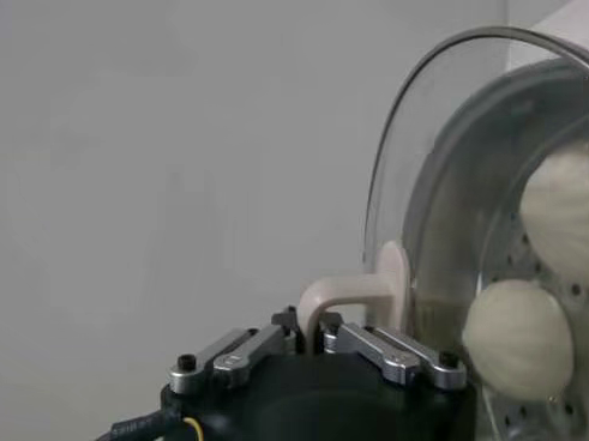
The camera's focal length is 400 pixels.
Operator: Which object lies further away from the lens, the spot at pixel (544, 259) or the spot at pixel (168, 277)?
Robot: The spot at pixel (168, 277)
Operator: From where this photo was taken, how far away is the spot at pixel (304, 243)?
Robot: 20.7 inches
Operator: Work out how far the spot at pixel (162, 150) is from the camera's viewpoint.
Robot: 20.1 inches
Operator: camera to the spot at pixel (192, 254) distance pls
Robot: 20.1 inches
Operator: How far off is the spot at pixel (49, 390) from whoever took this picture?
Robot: 19.7 inches
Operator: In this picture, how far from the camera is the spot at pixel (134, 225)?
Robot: 20.0 inches
